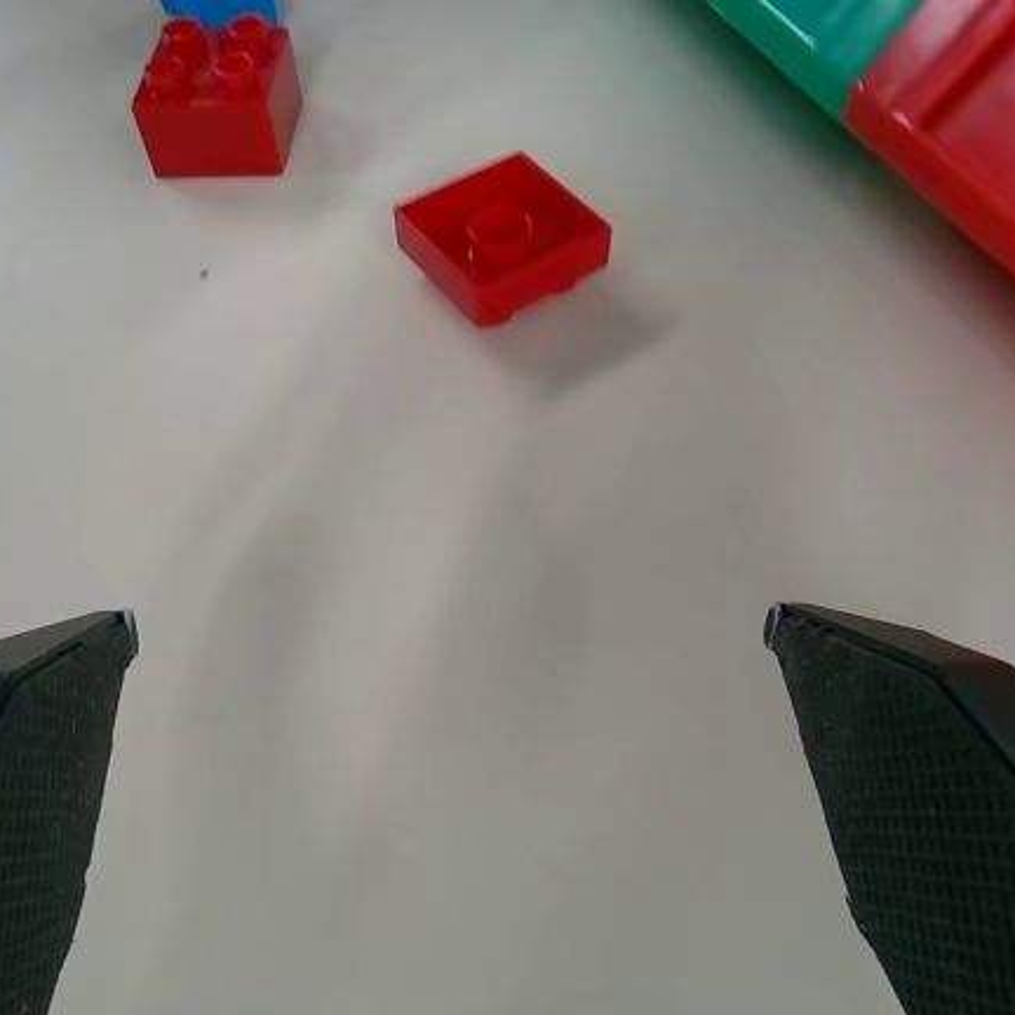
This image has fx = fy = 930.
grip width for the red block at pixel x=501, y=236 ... 0.033 metres
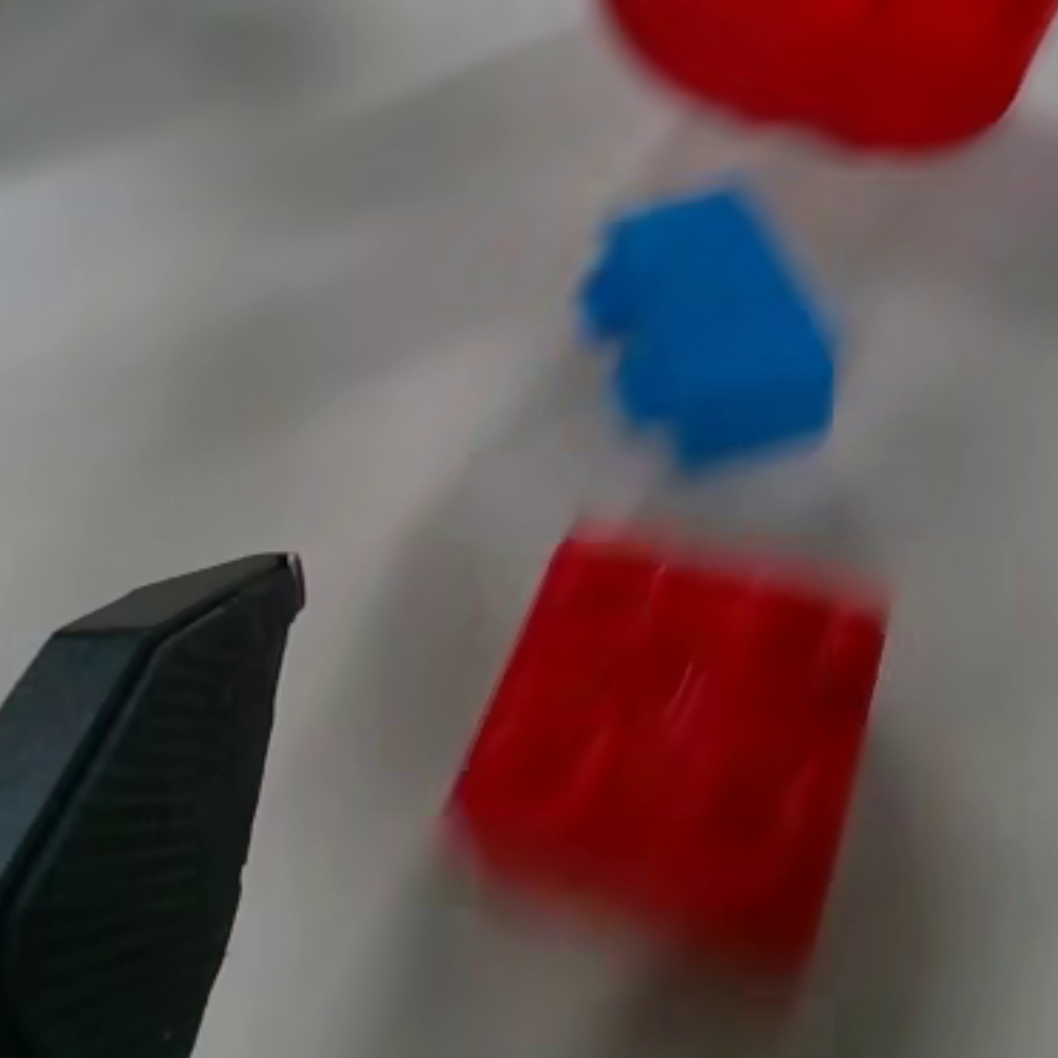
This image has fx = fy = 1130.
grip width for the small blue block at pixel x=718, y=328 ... 0.023 metres
